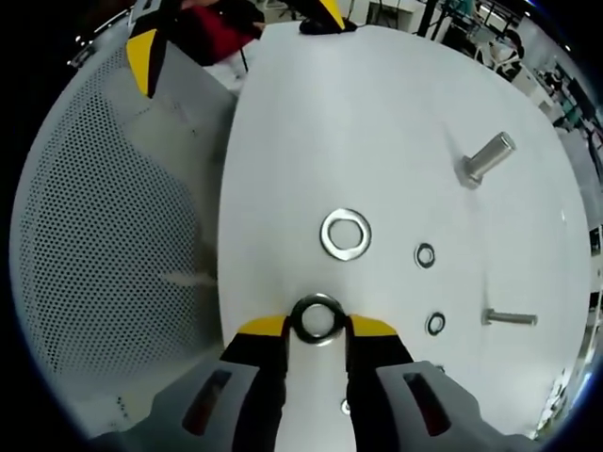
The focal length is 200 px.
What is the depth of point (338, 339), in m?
0.119
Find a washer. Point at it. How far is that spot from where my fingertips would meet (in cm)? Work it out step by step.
Where the fingertips would meet: at (314, 321), depth ≈ 12.5 cm
Washer: at (342, 214), depth ≈ 13.9 cm
Ahead = object depth - fingertip depth = 13.9 - 12.5 = 1.4 cm
Right of the fingertips ≈ 2.0 cm
Down from the fingertips ≈ -7.3 cm
Distance = √(ahead² + right² + down²) = √(1.4² + 2.0² + (-7.3)²) = 7.7 cm
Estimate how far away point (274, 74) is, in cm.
18.3
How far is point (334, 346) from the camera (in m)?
0.118
